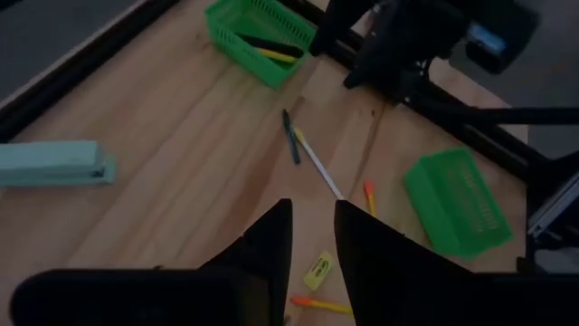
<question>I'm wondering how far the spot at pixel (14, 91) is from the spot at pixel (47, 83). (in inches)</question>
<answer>1.2in</answer>
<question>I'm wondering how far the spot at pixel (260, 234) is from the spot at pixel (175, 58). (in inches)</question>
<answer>16.9in</answer>
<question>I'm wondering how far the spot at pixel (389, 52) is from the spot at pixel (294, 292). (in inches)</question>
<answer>11.2in</answer>
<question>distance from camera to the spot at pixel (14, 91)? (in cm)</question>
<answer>33.1cm</answer>
